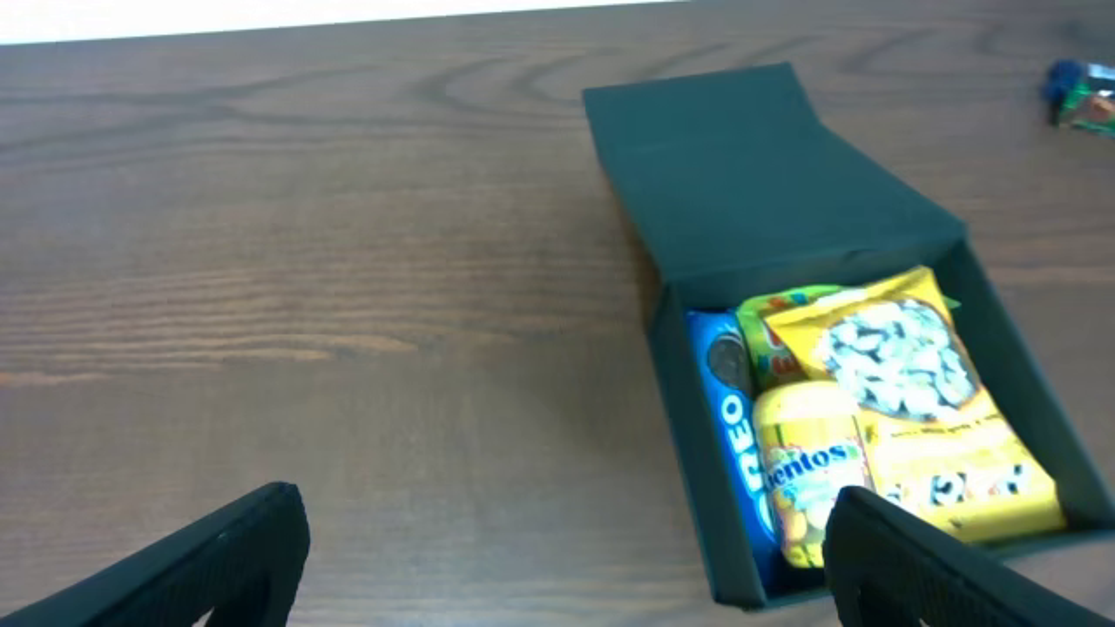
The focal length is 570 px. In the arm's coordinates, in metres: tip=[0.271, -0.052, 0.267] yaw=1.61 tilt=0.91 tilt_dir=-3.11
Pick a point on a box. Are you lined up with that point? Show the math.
Box: pixel (769, 211)
Going straight down, the gripper lands at: (550, 568)
Offset right in the picture ≈ 0.148 m
Offset up in the picture ≈ 0.225 m
Picture right, in the arm's axes = (cos(yaw), sin(yaw)) = (cos(1.61), sin(1.61)) = (-0.039, 0.999)
Picture up, in the arm's axes = (-sin(yaw), cos(yaw)) = (-0.999, -0.039)
Move = offset right × picture right + offset up × picture up = 0.148 × (-0.039, 0.999) + 0.225 × (-0.999, -0.039) = (-0.231, 0.139) m
New position = tip + move = (0.271, -0.052) + (-0.231, 0.139) = (0.040, 0.087) m
Length of the move = √((-0.231)² + 0.139²) = 0.270 m
Lined up (within 0.02 m)? 0.270 ≥ 0.02, so no
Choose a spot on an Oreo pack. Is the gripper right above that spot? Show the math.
Oreo pack: pixel (715, 328)
Going straight down, the gripper lands at: (550, 568)
Offset right in the picture ≈ 0.104 m
Offset up in the picture ≈ 0.141 m
Picture right, in the arm's axes = (cos(yaw), sin(yaw)) = (cos(1.61), sin(1.61)) = (-0.039, 0.999)
Picture up, in the arm's axes = (-sin(yaw), cos(yaw)) = (-0.999, -0.039)
Move = offset right × picture right + offset up × picture up = 0.104 × (-0.039, 0.999) + 0.141 × (-0.999, -0.039) = (-0.145, 0.098) m
New position = tip + move = (0.271, -0.052) + (-0.145, 0.098) = (0.126, 0.046) m
Length of the move = √((-0.145)² + 0.098²) = 0.175 m
Lined up (within 0.02 m)? 0.175 ≥ 0.02, so no
